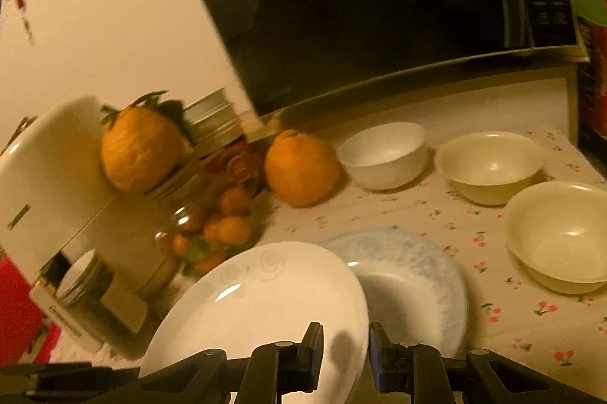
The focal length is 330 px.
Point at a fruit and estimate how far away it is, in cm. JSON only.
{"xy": [301, 165], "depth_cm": 37.6}
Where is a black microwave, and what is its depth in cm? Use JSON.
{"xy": [306, 23], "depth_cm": 30.8}
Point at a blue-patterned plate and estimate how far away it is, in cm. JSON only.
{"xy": [413, 285], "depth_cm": 24.5}
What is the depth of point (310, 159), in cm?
37.8
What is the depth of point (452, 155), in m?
0.338
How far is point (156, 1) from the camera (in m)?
0.339
